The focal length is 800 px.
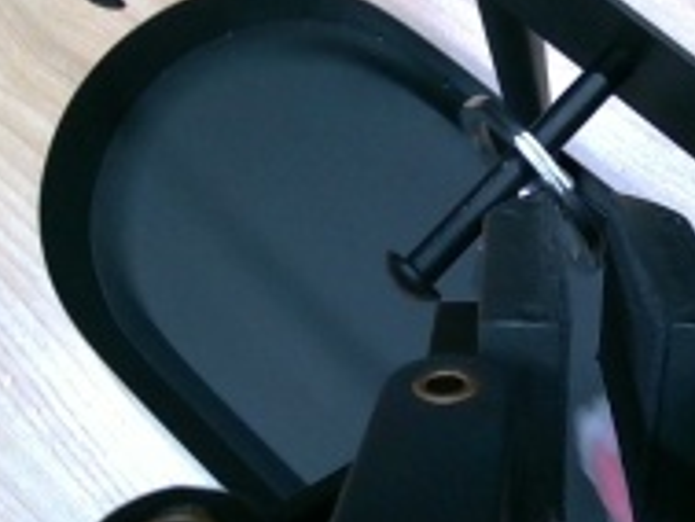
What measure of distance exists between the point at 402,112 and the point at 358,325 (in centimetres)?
8.1

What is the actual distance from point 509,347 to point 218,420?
236 millimetres

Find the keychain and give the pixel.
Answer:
(527, 159)

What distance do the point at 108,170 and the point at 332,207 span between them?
0.297 feet

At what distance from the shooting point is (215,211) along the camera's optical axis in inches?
12.42

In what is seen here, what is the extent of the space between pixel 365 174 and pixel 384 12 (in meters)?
0.060

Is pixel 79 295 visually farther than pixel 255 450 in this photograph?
Yes

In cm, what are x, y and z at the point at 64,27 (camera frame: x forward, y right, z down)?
(35.2, -11.2, -9.6)

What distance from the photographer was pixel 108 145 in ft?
1.083

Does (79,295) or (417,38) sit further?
(79,295)

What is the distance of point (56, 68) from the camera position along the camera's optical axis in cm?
34.9

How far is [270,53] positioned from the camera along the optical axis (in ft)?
1.053

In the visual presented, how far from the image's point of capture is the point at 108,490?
12.14 inches

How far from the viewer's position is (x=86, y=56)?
34.7cm

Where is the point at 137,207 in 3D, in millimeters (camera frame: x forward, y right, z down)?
(325, -77, -21)

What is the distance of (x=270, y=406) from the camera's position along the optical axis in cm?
29.6

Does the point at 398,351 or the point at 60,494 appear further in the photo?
the point at 60,494

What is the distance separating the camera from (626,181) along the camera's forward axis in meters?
0.279
